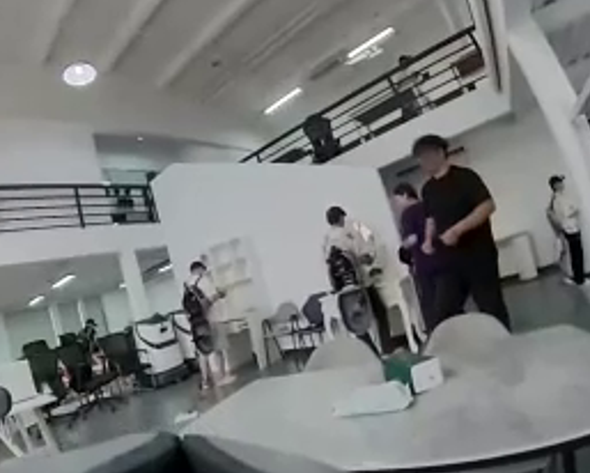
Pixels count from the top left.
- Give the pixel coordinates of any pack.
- 377,400
